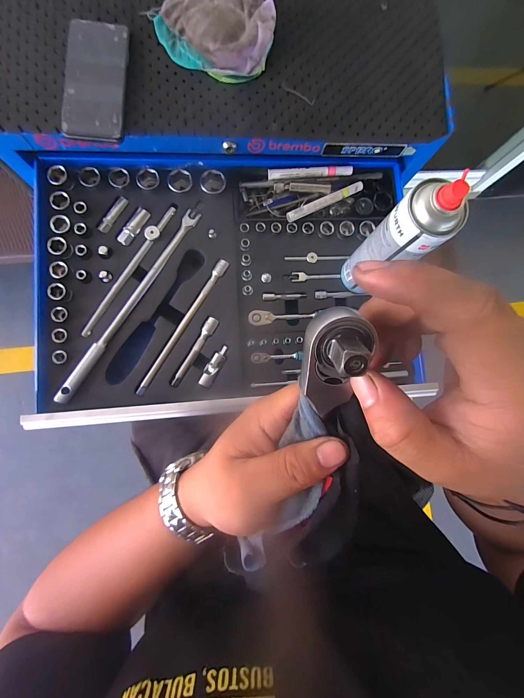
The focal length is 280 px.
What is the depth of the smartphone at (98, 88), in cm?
36.0
